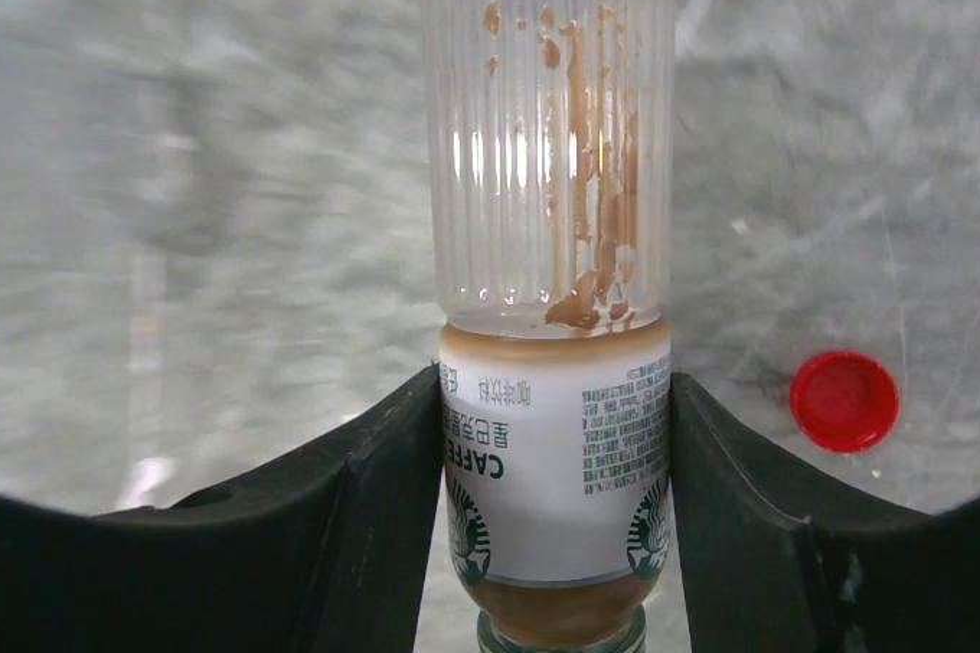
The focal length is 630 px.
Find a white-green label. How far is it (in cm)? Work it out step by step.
Position in the image: (555, 428)
Opposite edges: (556, 365), (564, 585)
Apparent span = √((564 - 556)² + (585 - 365)²) = 220 px
Actual span ≈ 4.3 cm
Distance = focal length × actual span / apparent span = 630 × 4.3 / 220 = 12.3 cm
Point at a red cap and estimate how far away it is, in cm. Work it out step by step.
Position in the image: (843, 387)
Opposite edges: (806, 362), (882, 438)
Apparent span = √((882 - 806)² + (438 - 362)²) = 107 px
Actual span ≈ 3.4 cm
Distance = focal length × actual span / apparent span = 630 × 3.4 / 107 = 20.0 cm
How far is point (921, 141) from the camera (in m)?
0.20
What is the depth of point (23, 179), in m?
0.23
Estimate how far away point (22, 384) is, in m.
0.24
